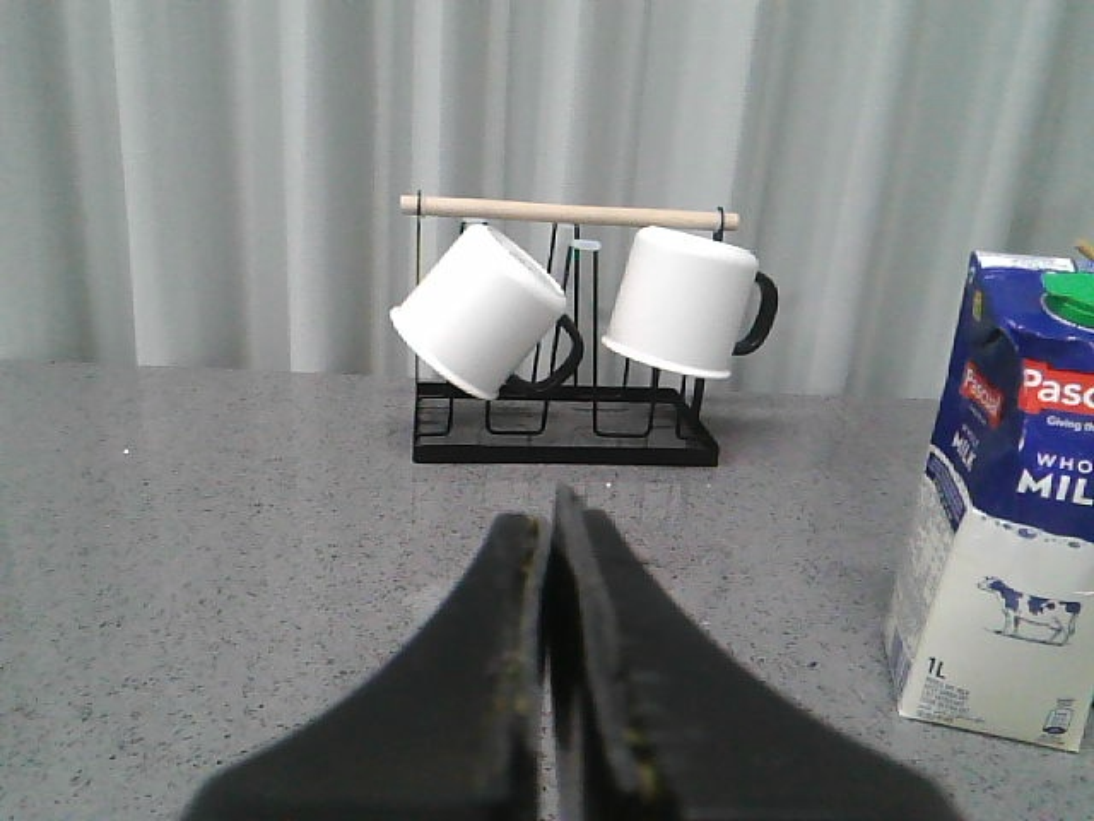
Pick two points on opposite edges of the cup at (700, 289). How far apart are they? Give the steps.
Physical span ≈ 8.8 cm
Edge pixels: (674, 370), (716, 242)
Span in the image = √((716 - 674)² + (370 - 242)²) = 135 px
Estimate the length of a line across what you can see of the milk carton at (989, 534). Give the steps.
Physical span ≈ 21.1 cm
Edge pixels: (989, 253), (989, 732)
Span in the image = 732 - 253 = 479 px
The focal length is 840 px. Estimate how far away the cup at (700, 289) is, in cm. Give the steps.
Distance = focal length × physical span / span in the image = 840 × 8.8 / 135 = 54.8 cm
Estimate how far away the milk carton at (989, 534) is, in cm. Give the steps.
Distance = focal length × physical span / span in the image = 840 × 21.1 / 479 = 37.0 cm
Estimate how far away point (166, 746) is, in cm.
34.0
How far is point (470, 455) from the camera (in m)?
0.602
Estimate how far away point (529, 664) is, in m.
0.078
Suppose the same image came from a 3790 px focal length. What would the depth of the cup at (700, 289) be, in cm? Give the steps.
Distance = focal length × physical span / span in the image = 3790 × 8.8 / 135 = 247.1 cm
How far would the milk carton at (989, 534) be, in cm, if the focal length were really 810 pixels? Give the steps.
Distance = focal length × physical span / span in the image = 810 × 21.1 / 479 = 35.7 cm
